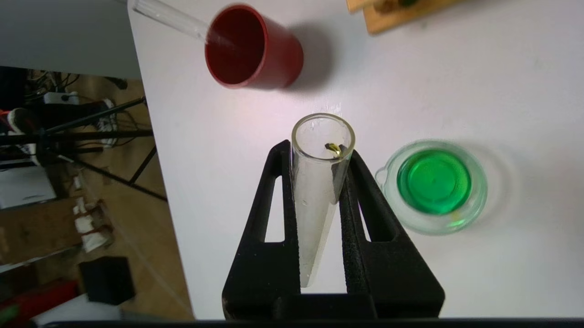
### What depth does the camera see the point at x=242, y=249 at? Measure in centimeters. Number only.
8.1

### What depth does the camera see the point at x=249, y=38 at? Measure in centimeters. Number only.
34.8

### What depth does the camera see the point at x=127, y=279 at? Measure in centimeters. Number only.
205.9

